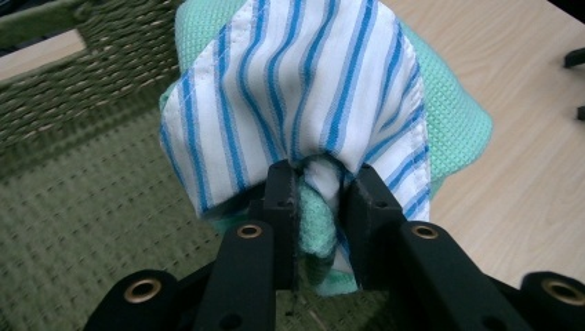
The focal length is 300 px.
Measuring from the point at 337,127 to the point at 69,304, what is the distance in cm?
27.7

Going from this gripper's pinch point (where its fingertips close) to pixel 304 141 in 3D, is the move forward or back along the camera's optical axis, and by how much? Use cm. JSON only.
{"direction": "back", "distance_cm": 2.6}

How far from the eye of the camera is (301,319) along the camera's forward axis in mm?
255

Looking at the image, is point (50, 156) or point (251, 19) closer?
point (251, 19)

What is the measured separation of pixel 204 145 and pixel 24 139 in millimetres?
304

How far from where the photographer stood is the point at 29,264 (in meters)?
0.25

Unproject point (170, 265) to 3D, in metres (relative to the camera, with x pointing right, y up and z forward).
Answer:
(-0.107, -0.087, 0.260)

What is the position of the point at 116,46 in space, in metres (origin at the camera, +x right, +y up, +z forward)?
(-0.167, 0.113, 0.281)

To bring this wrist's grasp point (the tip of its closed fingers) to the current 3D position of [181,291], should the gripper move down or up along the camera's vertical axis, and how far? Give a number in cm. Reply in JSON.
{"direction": "down", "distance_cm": 1.9}

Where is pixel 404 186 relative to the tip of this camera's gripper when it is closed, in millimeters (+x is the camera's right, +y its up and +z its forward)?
(30, 0, -9)

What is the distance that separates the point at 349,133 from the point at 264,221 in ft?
0.11

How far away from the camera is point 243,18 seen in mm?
111

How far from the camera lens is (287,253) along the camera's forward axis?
7.8 cm

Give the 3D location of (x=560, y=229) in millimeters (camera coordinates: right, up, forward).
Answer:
(287, -68, 318)

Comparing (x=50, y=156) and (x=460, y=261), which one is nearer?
(x=460, y=261)

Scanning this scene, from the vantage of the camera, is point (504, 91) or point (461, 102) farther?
point (504, 91)

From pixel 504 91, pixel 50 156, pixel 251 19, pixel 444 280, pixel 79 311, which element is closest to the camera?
pixel 444 280

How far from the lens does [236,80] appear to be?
4.01 inches

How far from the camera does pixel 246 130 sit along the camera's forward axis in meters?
0.10

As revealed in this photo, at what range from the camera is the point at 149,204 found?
0.922ft

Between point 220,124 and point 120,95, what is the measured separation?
279mm

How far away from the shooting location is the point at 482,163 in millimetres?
343

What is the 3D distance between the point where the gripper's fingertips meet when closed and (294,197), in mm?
32

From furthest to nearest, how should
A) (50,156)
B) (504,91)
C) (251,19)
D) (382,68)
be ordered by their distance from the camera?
(504,91) > (50,156) > (251,19) > (382,68)

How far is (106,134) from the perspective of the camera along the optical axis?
307mm

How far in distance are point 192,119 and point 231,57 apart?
1.07 inches

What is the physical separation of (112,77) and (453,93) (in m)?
0.31
